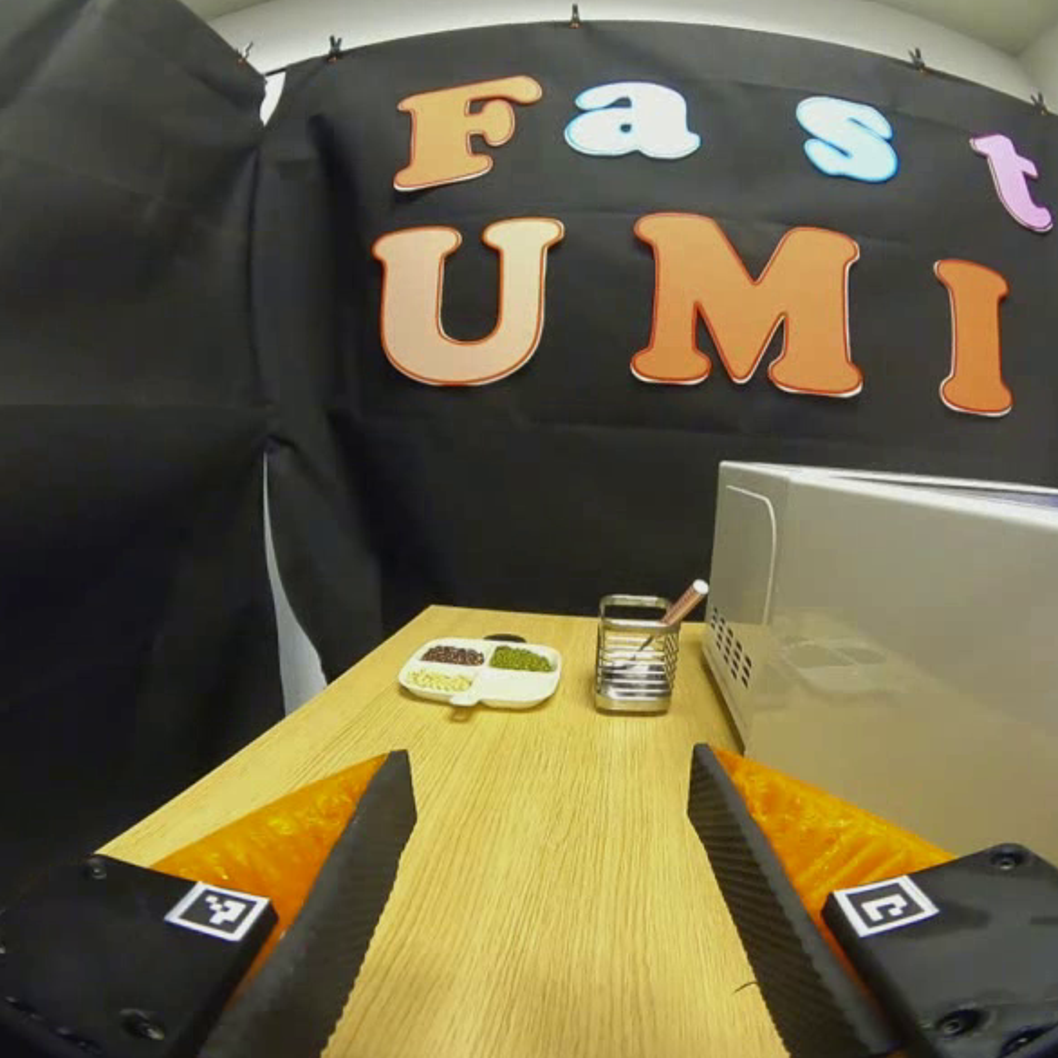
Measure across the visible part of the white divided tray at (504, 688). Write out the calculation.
Physical size ~ 16.7 cm
Edge pixels: (399, 672), (560, 672)
Size in the image = 560 - 399 = 161 px
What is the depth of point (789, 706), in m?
0.347
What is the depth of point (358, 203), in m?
0.858
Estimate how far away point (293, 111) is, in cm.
84.3
